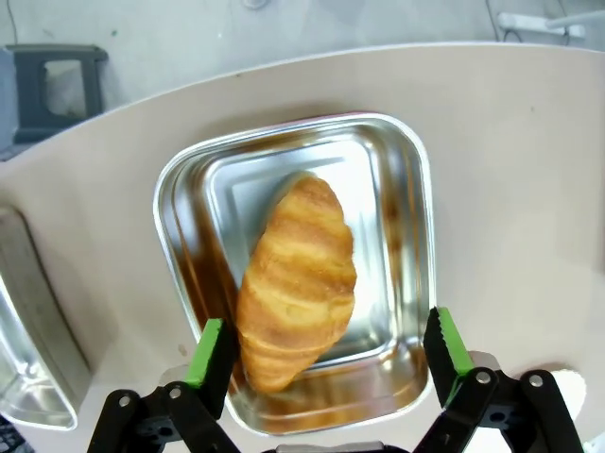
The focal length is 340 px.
The bread has a width of 6.3cm.
From the viewpoint of this photo, the bread is 17.5cm away.
The distance from the camera to the container is 15.8cm.
